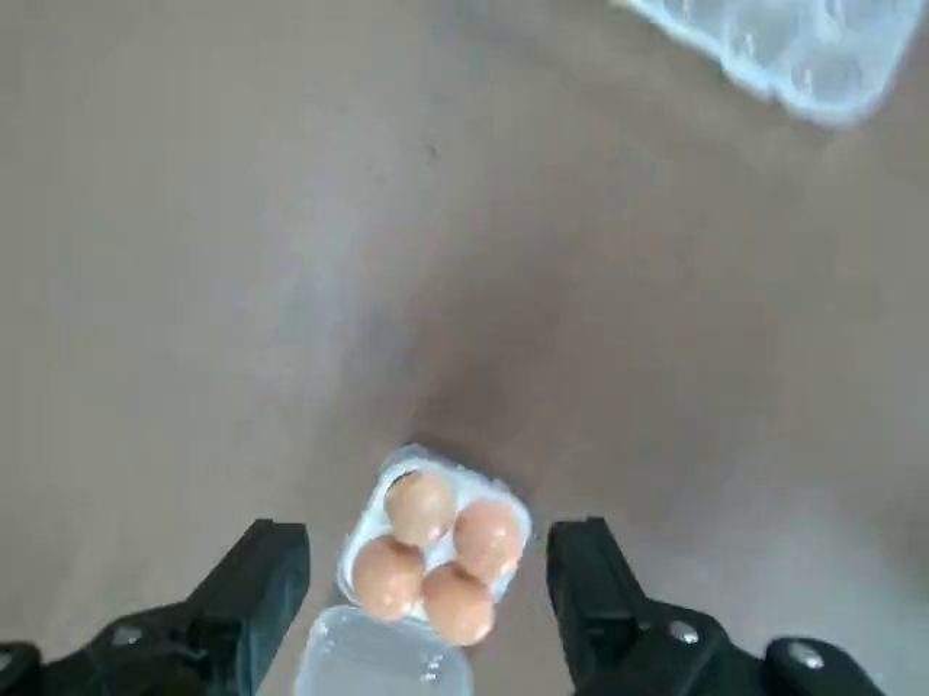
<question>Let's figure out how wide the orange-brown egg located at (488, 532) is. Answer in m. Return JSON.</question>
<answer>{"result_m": 0.040}</answer>
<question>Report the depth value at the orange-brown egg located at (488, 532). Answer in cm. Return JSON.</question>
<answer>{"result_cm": 32.9}</answer>
